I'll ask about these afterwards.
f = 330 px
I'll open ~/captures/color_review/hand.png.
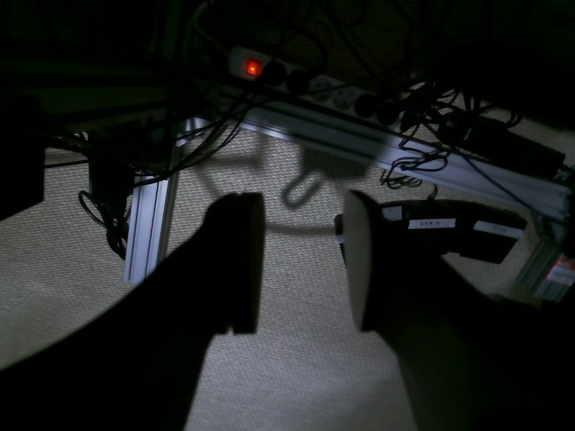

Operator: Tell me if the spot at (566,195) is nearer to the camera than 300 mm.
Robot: no
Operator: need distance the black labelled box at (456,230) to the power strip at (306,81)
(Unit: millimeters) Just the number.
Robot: 398
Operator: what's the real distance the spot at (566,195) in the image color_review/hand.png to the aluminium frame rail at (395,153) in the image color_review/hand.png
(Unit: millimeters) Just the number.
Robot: 310
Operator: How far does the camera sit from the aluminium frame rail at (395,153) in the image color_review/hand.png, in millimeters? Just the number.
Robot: 569
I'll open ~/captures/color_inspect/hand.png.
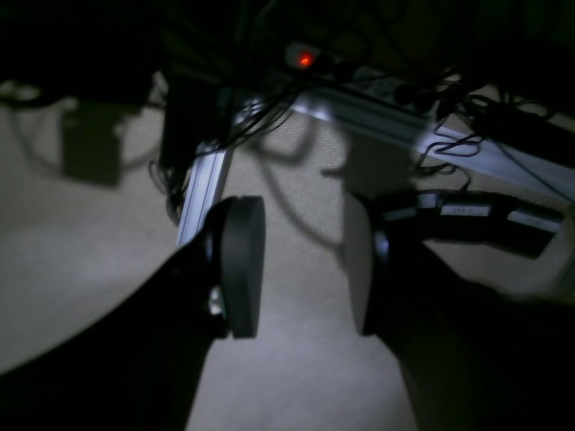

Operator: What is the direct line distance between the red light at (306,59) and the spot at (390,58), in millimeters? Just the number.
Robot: 160
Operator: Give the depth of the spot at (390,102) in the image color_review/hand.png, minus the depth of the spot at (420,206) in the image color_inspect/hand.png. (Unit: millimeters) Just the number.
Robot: -87
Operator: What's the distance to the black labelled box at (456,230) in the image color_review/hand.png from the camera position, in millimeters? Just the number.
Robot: 625
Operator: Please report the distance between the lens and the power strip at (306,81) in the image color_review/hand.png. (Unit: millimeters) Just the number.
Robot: 557
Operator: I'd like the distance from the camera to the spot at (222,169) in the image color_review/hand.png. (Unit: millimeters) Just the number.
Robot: 654
